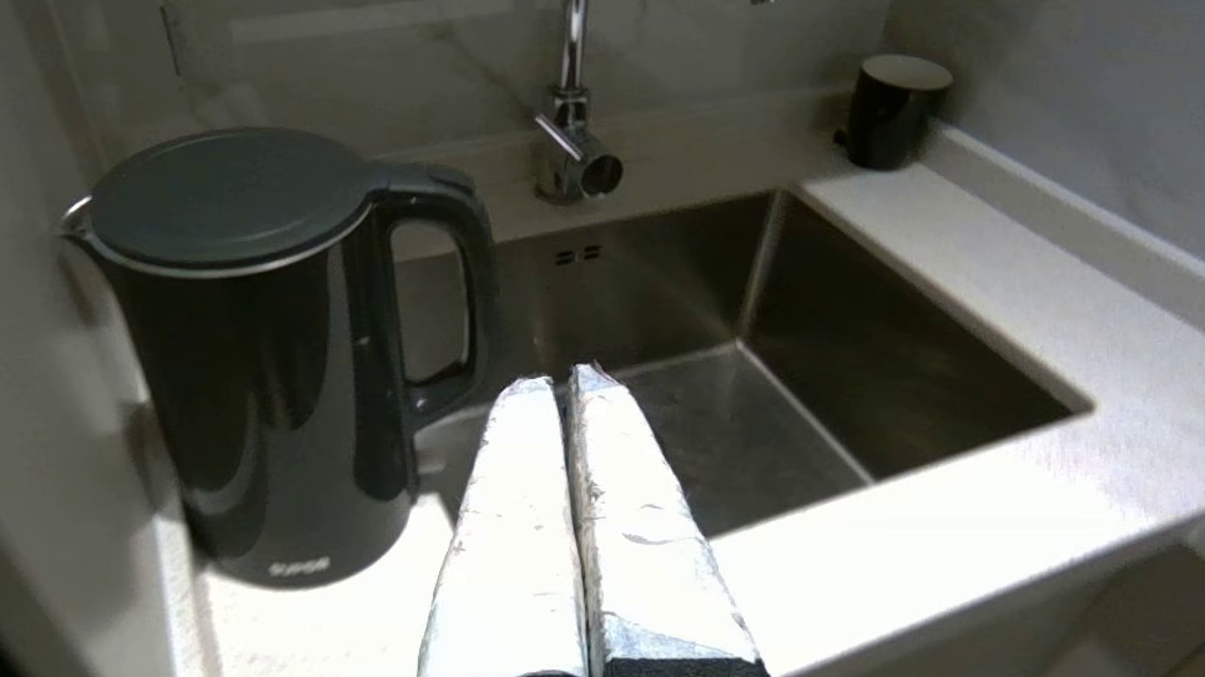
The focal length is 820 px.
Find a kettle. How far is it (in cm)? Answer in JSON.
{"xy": [263, 360], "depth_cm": 38.0}
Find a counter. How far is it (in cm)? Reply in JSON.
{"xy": [997, 483], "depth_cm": 56.9}
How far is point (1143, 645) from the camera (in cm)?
65.0
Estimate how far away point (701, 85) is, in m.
0.893
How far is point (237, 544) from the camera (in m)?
0.471
